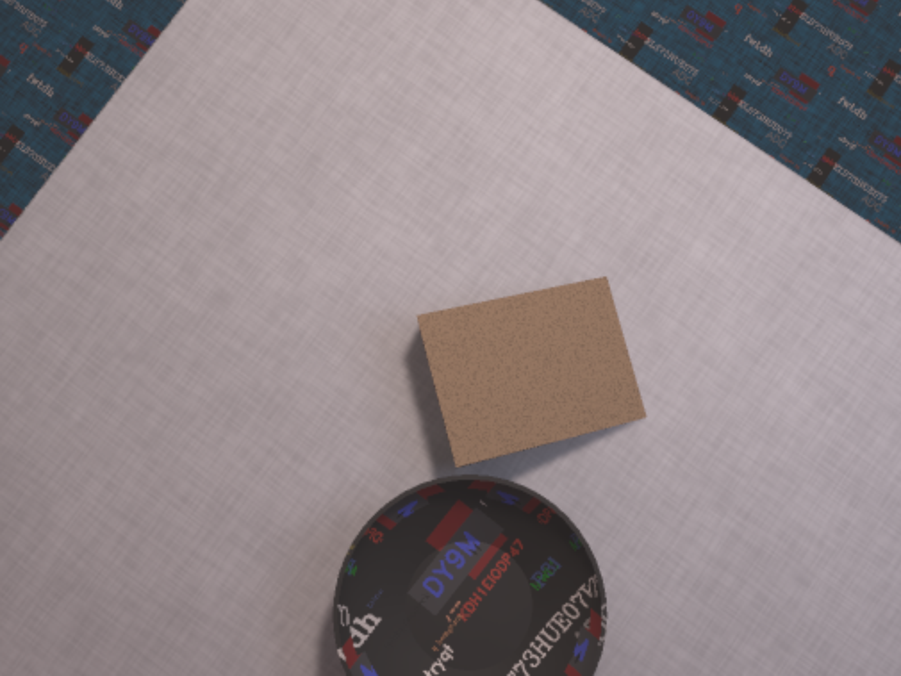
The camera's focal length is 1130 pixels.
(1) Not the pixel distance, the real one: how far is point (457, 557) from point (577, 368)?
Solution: 13.9cm.
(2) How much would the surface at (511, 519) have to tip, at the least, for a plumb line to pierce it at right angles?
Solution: 41 degrees.
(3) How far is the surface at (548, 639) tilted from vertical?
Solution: 52 degrees.
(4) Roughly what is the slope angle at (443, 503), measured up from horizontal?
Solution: 46 degrees.
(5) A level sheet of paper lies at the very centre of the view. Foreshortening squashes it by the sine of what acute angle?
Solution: 83 degrees.
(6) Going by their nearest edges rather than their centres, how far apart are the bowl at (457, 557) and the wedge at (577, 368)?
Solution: 0.5cm.
